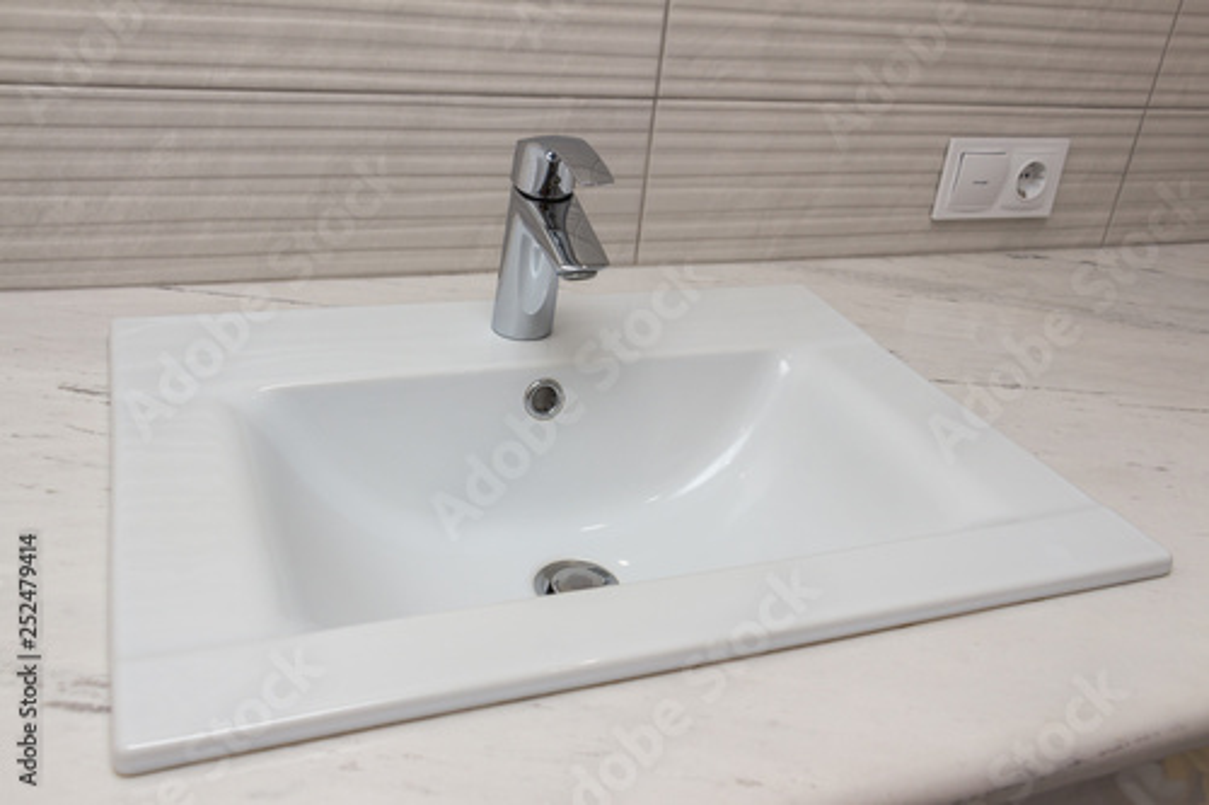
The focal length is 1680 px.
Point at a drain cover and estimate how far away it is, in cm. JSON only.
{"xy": [571, 576], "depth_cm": 144.3}
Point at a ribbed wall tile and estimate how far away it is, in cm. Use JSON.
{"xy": [857, 180], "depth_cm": 174.5}
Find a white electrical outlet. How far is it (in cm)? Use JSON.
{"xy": [999, 177], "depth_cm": 180.8}
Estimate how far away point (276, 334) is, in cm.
145.8
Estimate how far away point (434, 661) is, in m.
1.104
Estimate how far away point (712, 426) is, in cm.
154.5
